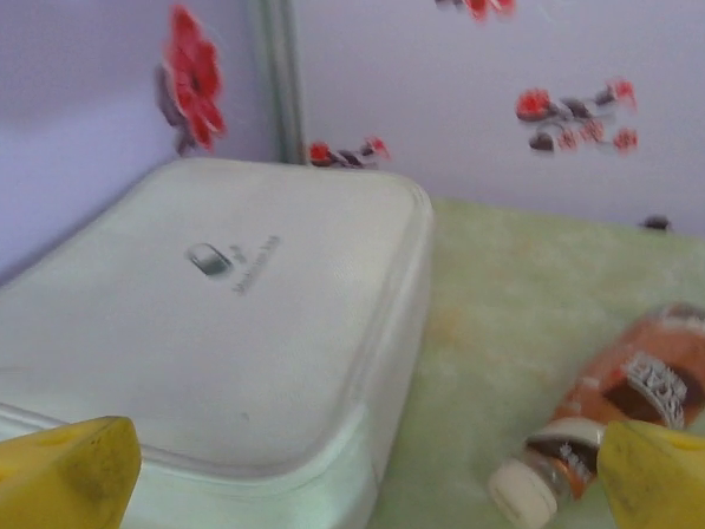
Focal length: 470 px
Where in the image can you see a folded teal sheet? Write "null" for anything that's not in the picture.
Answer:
null
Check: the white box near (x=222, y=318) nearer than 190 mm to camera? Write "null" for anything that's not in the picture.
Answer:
No
